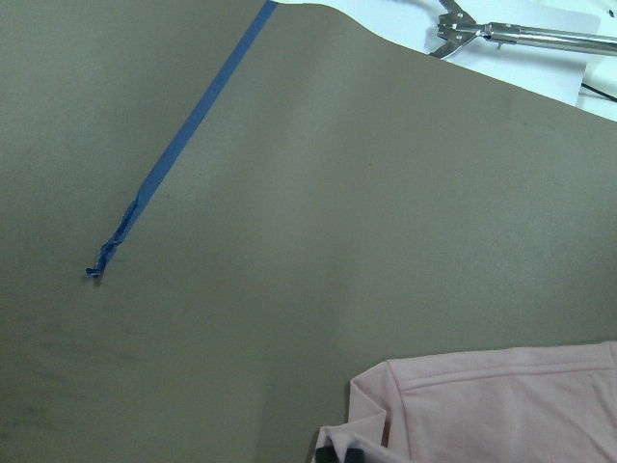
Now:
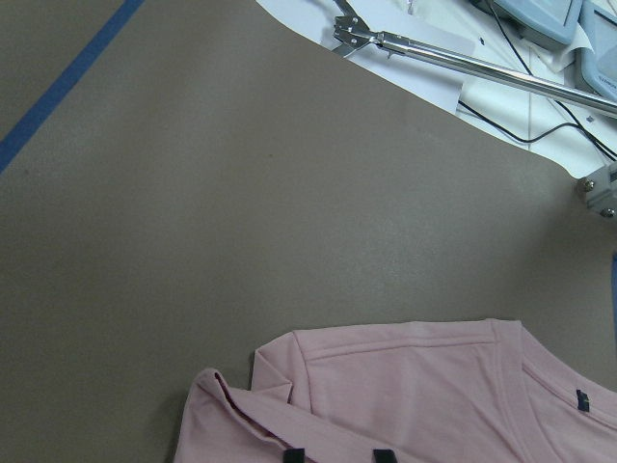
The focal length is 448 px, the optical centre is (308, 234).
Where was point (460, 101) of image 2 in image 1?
[584, 84]
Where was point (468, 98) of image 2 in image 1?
[593, 80]
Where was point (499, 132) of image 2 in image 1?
out of view
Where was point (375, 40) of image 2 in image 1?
[482, 33]
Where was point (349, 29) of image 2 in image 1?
[454, 26]
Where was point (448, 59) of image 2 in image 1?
[567, 41]
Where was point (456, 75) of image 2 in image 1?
[578, 57]
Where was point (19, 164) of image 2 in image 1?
[163, 190]
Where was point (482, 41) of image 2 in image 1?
[611, 14]
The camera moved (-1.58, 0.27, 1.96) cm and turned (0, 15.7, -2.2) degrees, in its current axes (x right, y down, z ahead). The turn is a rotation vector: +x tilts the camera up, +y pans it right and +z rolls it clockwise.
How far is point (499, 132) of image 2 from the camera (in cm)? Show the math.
Same point in image 1: out of view, so can't triangulate
Depth ~ 54.6 cm
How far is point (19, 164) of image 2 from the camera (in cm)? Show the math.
Same point in image 1: (163, 190)
Lens distortion: small
With the camera's turn undone = (163, 190) rotated by (0, -15.7, 2.2) degrees = (12, 175)
Shift in y = 175 - 164 = 11 px
Pixels from centre = 175 - 234 = -59 px
Depth = (focal length * move down - pixels from centre * move ahead) / shift = (448 * 0.27 - (-59) * 1.96) / 11 = (120.96 - (-115.64)) / 11 = 236.6 / 11 = 21.5 cm
